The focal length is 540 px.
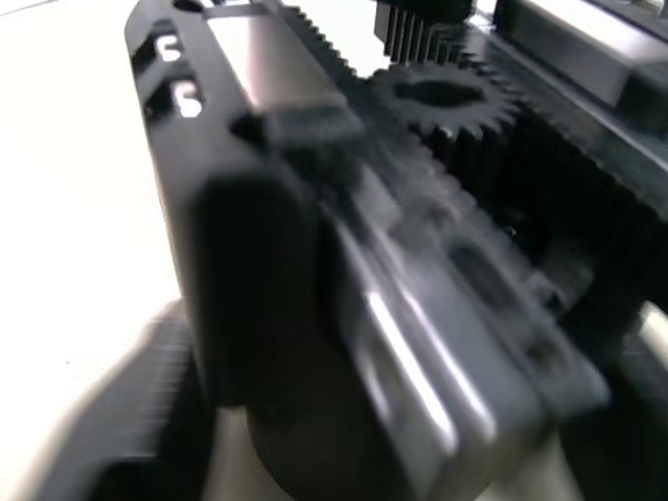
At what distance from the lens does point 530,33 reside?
7.0 centimetres

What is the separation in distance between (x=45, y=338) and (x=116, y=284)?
18 mm

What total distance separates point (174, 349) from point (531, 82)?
5.6cm

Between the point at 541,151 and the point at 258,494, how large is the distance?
67 mm

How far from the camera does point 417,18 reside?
74mm

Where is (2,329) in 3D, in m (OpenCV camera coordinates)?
(-0.067, 0.016, 0.108)

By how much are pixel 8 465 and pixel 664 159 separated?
10.3cm

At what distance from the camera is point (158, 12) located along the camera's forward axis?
65 millimetres

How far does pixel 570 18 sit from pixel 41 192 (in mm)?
130

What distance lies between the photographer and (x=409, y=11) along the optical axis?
0.07 metres

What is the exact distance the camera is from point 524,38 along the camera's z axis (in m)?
0.07

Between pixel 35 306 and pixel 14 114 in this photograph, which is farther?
pixel 14 114

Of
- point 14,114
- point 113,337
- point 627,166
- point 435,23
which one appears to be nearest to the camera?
point 627,166

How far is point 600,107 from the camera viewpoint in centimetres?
6.1

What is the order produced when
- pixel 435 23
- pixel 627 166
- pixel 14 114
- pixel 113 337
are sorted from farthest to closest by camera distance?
pixel 14 114, pixel 113 337, pixel 435 23, pixel 627 166

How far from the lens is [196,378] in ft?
0.22

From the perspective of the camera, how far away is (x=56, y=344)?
0.10 m

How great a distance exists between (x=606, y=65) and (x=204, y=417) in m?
0.06

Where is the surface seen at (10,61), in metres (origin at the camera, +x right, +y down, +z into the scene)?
(-0.121, -0.070, 0.203)

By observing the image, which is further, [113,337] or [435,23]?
[113,337]

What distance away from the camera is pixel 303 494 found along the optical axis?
81 millimetres

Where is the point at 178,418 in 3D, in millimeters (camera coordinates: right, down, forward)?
(-19, 20, 64)

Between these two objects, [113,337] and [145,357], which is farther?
[113,337]
